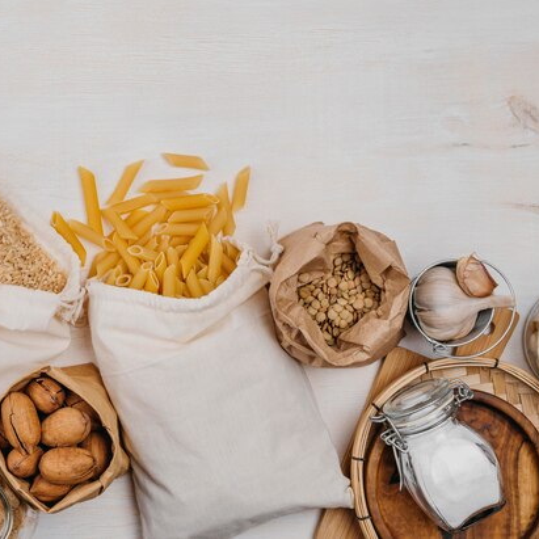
depth from camera for point <394, 203>
(in cm) 74.0
How far from the camera would you say the glass jar at <442, 454> is in cm? 68.6
In this photo, does point <245, 160> lie less than 60 cm from the point the shot was taken from? Answer yes or no. No
From the camera, how far is point <206, 55> in cm? 72.6
Using depth, how far is the glass jar at <442, 454> from point <245, 160> in cm? 21.9
